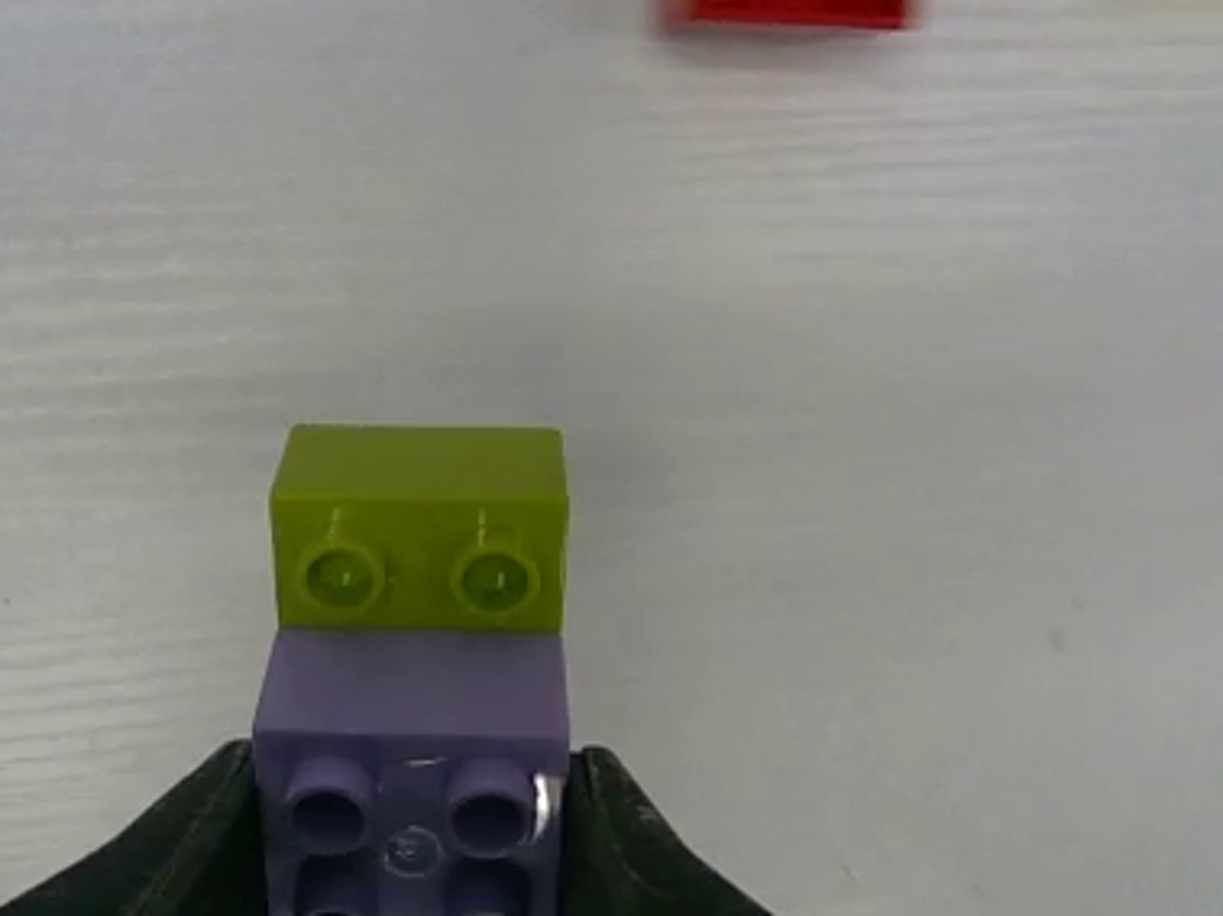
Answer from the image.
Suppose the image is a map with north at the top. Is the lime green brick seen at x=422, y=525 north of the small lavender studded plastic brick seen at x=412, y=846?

yes

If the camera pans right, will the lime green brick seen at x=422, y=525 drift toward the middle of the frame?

no

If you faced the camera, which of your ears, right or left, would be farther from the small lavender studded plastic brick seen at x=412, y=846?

left

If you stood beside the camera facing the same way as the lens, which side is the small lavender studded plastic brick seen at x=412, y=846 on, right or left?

left

